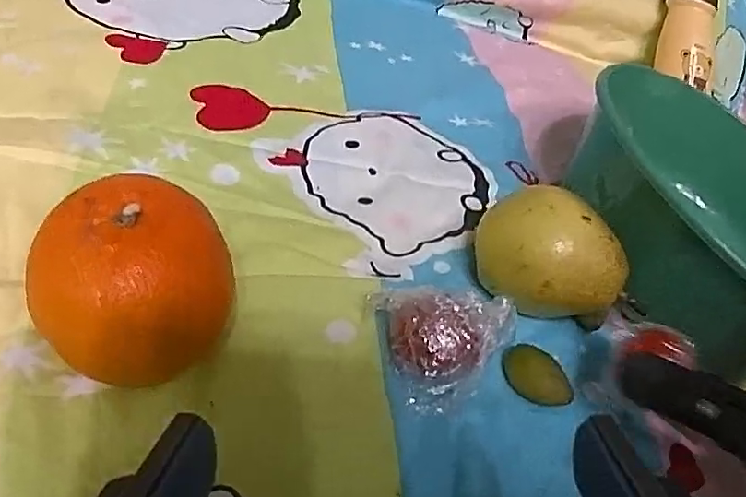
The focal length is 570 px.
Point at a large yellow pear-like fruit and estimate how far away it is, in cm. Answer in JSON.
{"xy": [545, 252], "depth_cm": 21.6}
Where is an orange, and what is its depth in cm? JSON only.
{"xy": [130, 277], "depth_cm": 13.5}
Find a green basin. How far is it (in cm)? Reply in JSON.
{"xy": [699, 281], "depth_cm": 22.3}
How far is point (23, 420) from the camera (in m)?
0.134
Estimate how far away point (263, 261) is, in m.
0.208
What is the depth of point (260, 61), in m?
0.303
